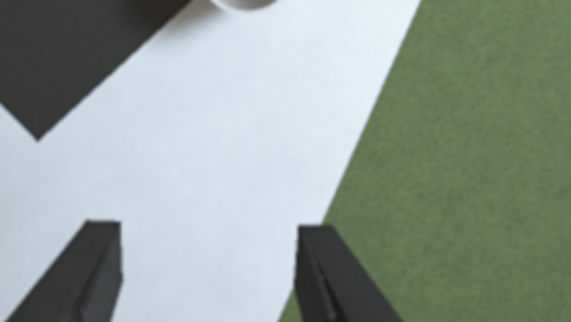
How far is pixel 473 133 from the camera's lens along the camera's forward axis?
1373 millimetres

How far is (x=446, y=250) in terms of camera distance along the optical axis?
1.473 meters

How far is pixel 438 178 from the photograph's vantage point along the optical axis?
1.402 meters

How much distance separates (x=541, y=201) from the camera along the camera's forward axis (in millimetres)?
1459

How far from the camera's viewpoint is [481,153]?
1395 mm

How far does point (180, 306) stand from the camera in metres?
0.499

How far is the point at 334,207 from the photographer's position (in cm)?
139.2

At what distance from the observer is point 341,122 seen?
46.0 cm
